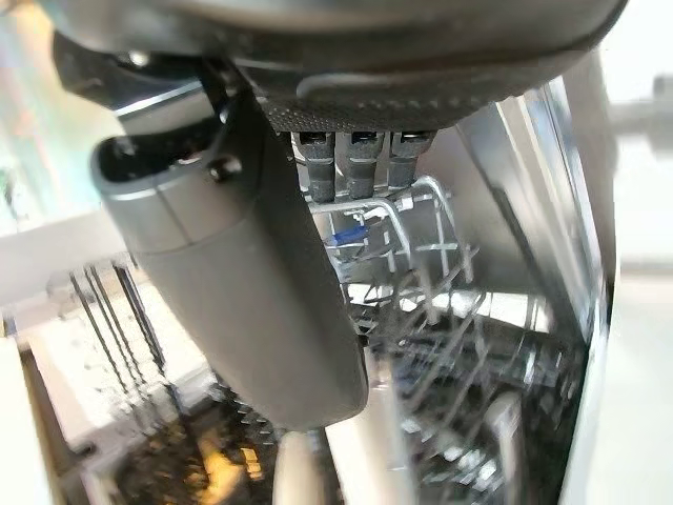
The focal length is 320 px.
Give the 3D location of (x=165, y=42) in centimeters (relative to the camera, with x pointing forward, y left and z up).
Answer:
(4.2, 2.3, 2.9)

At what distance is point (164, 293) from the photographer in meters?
0.061

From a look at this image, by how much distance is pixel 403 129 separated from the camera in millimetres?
86

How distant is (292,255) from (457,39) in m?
0.043

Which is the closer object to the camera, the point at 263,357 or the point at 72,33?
the point at 72,33

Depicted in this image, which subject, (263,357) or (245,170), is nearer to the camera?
(245,170)

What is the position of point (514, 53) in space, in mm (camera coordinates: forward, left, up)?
(47, -27, 31)

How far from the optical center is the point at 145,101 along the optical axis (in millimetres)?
49

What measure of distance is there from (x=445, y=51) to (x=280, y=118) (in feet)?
0.129

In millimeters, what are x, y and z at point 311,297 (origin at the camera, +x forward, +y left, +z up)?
(71, 5, -7)

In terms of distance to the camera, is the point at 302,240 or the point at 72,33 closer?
the point at 72,33

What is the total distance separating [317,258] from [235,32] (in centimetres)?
4.3

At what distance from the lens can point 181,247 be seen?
0.173 feet

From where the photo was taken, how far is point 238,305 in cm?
6.1

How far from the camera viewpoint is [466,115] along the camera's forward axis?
0.076 m

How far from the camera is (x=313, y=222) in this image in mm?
75

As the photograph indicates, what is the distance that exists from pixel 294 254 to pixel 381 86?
3.4 centimetres

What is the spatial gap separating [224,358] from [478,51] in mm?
74

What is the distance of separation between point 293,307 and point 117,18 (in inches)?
2.08

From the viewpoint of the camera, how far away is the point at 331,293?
8.0 centimetres

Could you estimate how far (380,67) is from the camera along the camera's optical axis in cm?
5.0
